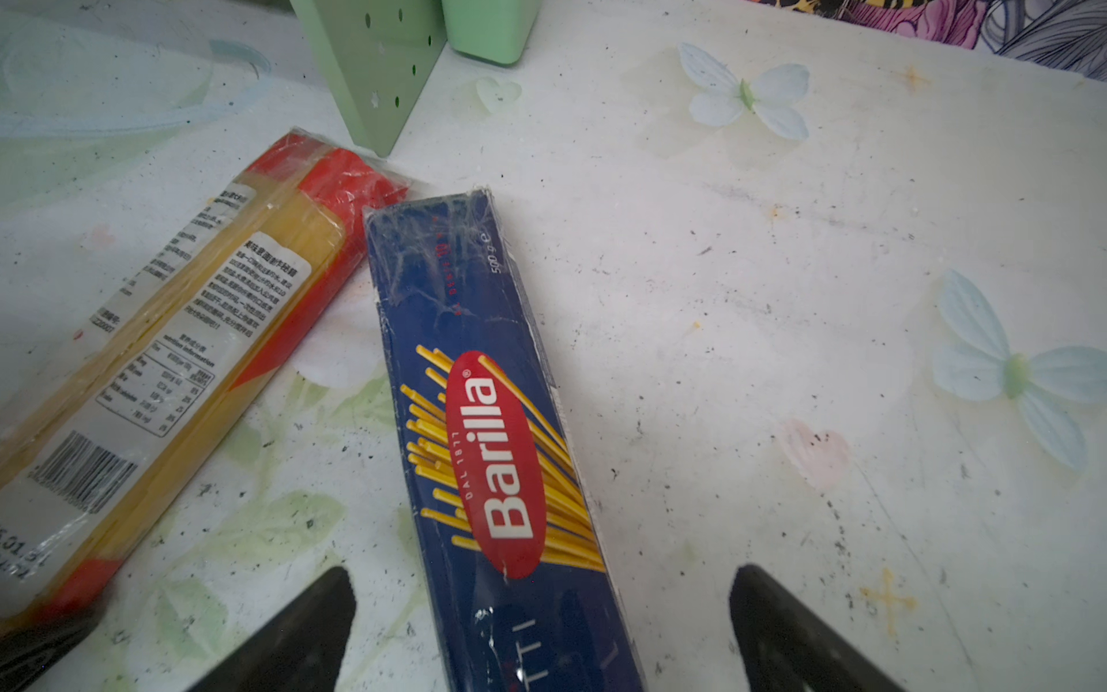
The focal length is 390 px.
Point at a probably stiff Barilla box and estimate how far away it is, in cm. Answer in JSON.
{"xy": [524, 601], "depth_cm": 13.5}
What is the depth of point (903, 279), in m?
0.244
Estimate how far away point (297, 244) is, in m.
0.191
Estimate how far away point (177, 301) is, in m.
0.177
